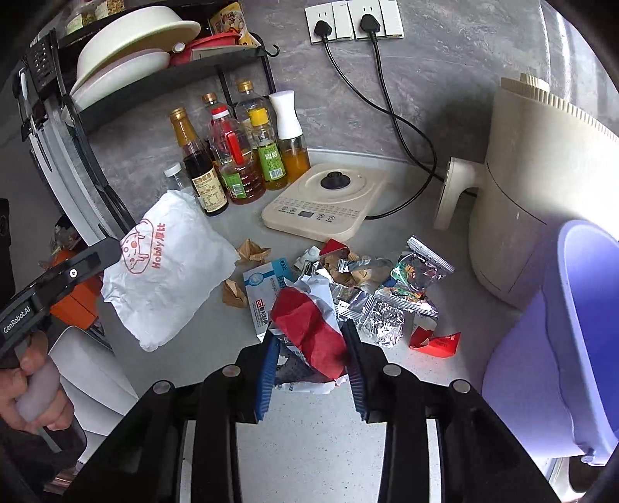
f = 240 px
Measured point to point, the speckled countertop at pixel <309, 444> and the surface at <301, 399> are 0.050 m apart.
In the real scene, the surface at <192, 185> and the surface at <157, 133> are separated by 0.164 m, point to point.
From the lens, the speckled countertop at pixel <309, 444> is about 0.182 m away.
Measured in 3D, the distance from the surface at <264, 306> to the surface at <359, 378> is 0.209 m.
For the surface at <322, 301> versus the surface at <301, 399>, closer to the camera is the surface at <322, 301>.
Going straight from the surface at <322, 301> to the surface at <470, 130> covers 0.411 m.
Measured from the camera, the farther of the surface at <359, 378> and the surface at <264, 306> is the surface at <264, 306>.
The estimated depth of the surface at <192, 185> from the camera is 0.432 m.
